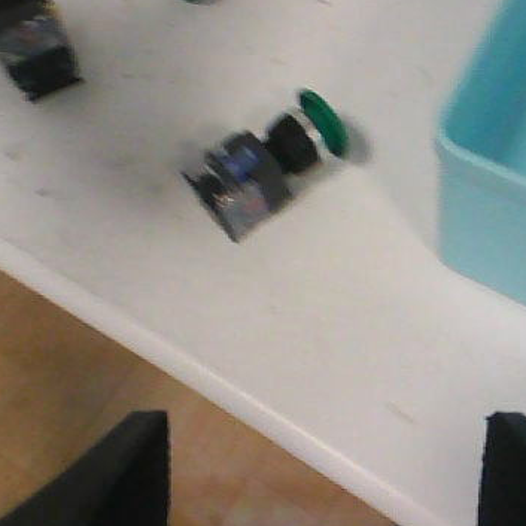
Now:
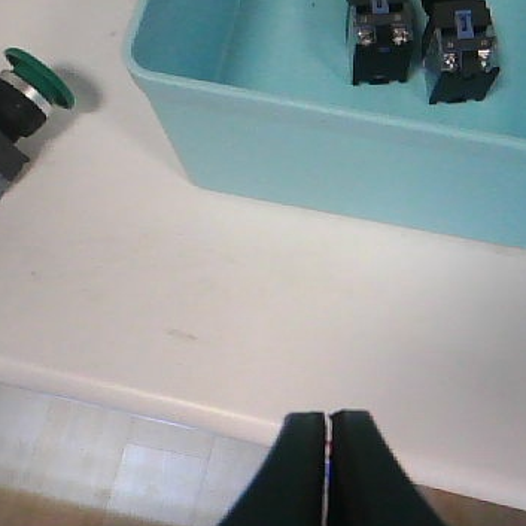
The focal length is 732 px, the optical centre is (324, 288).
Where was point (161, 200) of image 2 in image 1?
[405, 266]
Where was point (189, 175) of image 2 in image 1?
[442, 249]
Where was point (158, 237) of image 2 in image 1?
[394, 302]
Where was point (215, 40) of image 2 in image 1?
[500, 123]
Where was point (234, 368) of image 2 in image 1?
[442, 459]
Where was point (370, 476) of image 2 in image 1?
on the gripper
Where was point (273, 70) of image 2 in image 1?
out of view
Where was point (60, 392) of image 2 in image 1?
[263, 429]
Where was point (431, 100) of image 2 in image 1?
out of view
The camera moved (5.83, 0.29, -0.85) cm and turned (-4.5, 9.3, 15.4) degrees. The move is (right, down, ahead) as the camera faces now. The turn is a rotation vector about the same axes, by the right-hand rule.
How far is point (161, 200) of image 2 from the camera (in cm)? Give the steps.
In image 1: (405, 266)
Lens distortion: small
Corrected for the turn = (405, 266) rotated by (4.5, -9.3, -15.4) degrees = (271, 204)
Shift in x = 271 - 161 = 110 px
Pixels from centre = 271 - 324 = -53 px
Depth = (focal length * move right - pixels from centre * move ahead) / shift = (732 * 5.83 - (-53) * (-0.85)) / 110 = (4267.56 - 45.05) / 110 = 4222.51 / 110 = 38.4 cm
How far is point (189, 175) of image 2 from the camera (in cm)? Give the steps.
In image 1: (442, 249)
Lens distortion: small
Corrected for the turn = (442, 249) rotated by (4.5, -9.3, -15.4) degrees = (302, 178)
Shift in x = 302 - 189 = 113 px
Pixels from centre = 302 - 324 = -22 px
Depth = (focal length * move right - pixels from centre * move ahead) / shift = (732 * 5.83 - (-22) * (-0.85)) / 113 = (4267.56 - 18.7) / 113 = 4248.86 / 113 = 37.6 cm
